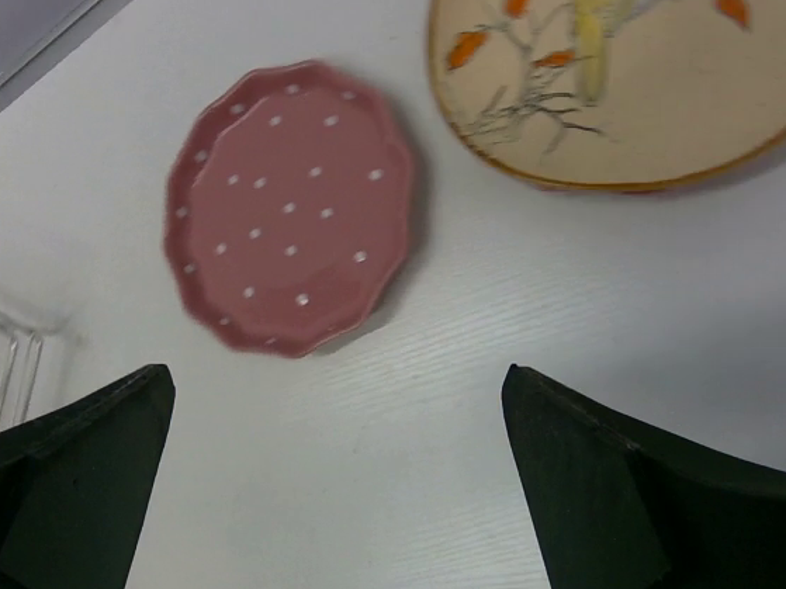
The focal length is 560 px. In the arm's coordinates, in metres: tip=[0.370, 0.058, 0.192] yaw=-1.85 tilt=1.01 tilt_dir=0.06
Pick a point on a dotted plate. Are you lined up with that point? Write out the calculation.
Dotted plate: pixel (290, 204)
Where the gripper would land if lowered vertically: (494, 356)
Gap right in the picture ≈ -0.131 m
Gap up in the picture ≈ 0.100 m
Picture right, in the arm's axes = (cos(yaw), sin(yaw)) = (cos(-1.85), sin(-1.85)) = (-0.276, -0.961)
Picture up, in the arm's axes = (-sin(yaw), cos(yaw)) = (0.961, -0.276)
Move = gap right × picture right + gap up × picture up = -0.131 × (-0.276, -0.961) + 0.100 × (0.961, -0.276) = (0.132, 0.098) m
Target = tip + move = (0.370, 0.058) + (0.132, 0.098) = (0.502, 0.156) m
Distance to move = √(0.132² + 0.098²) = 0.164 m
Lined up (within 0.02 m)? 0.164 ≥ 0.02, so no
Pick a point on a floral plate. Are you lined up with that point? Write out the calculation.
Floral plate: pixel (620, 79)
Where the gripper would land if lowered vertically: (494, 356)
Gap right in the picture ≈ 0.070 m
Gap up in the picture ≈ 0.140 m
Picture right, in the arm's axes = (cos(yaw), sin(yaw)) = (cos(-1.85), sin(-1.85)) = (-0.276, -0.961)
Picture up, in the arm's axes = (-sin(yaw), cos(yaw)) = (0.961, -0.276)
Move = gap right × picture right + gap up × picture up = 0.070 × (-0.276, -0.961) + 0.140 × (0.961, -0.276) = (0.115, -0.106) m
Target = tip + move = (0.370, 0.058) + (0.115, -0.106) = (0.485, -0.048) m
Distance to move = √(0.115² + (-0.106)²) = 0.156 m
Lined up (within 0.02 m)? 0.156 ≥ 0.02, so no
